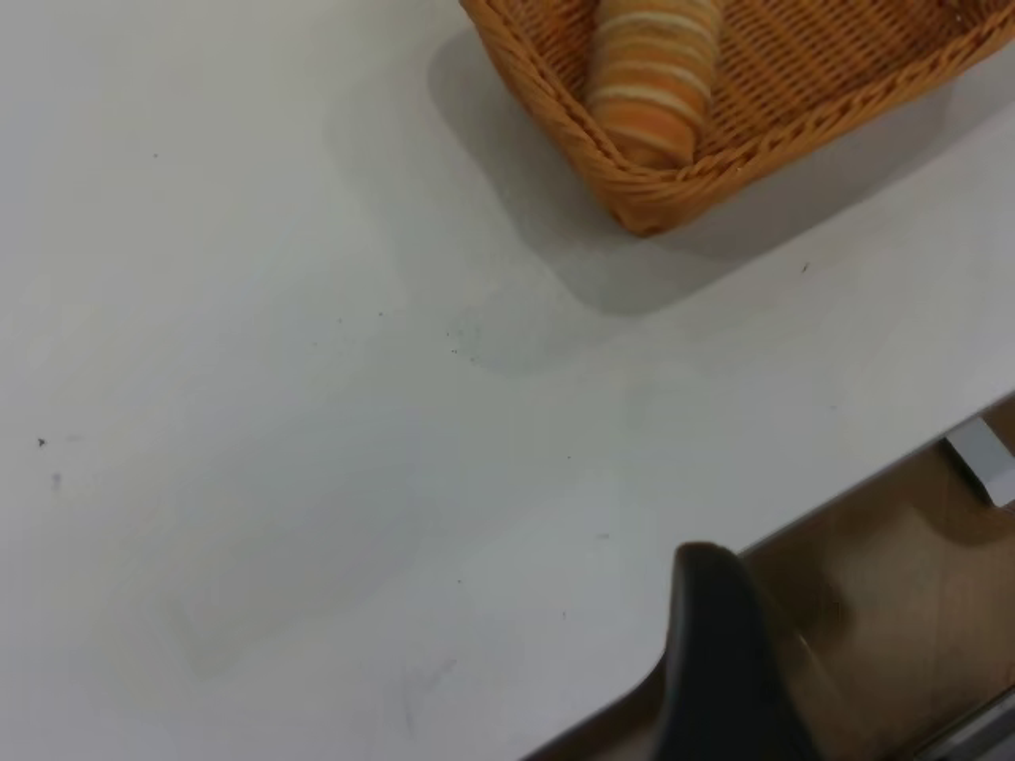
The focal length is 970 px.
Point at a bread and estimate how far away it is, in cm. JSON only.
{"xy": [654, 65], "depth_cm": 45.6}
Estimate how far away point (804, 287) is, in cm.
47.1
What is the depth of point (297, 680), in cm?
37.4
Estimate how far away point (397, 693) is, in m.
0.373
